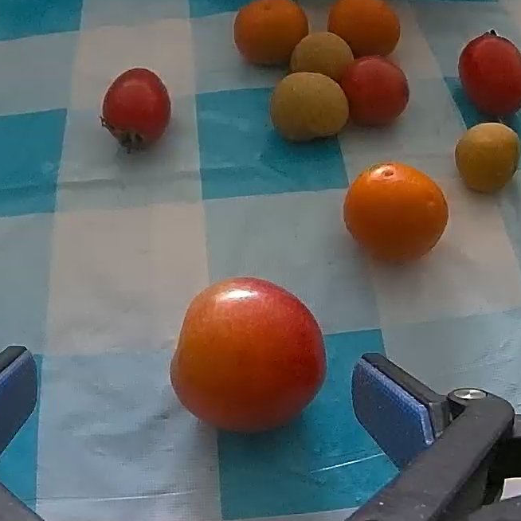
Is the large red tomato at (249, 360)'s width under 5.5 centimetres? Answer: Yes
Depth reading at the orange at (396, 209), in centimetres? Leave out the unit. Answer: 18.2
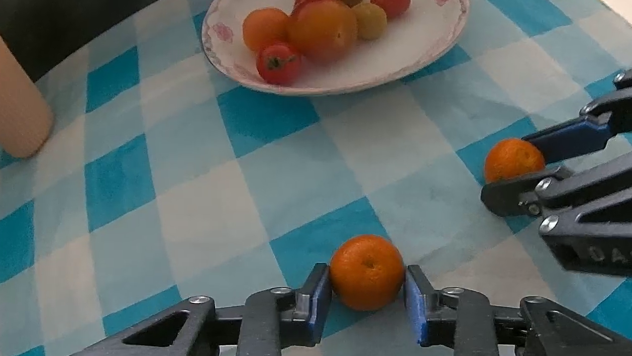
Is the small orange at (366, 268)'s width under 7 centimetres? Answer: Yes
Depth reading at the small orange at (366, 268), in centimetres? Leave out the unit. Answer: 14.4
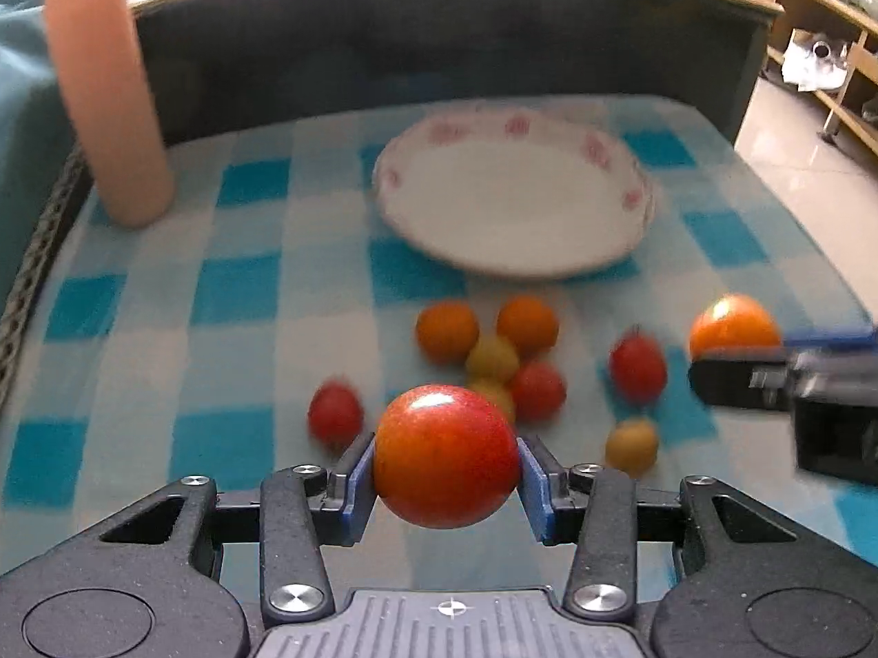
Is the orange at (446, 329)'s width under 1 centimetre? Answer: No
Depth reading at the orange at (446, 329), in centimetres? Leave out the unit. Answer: 25.7
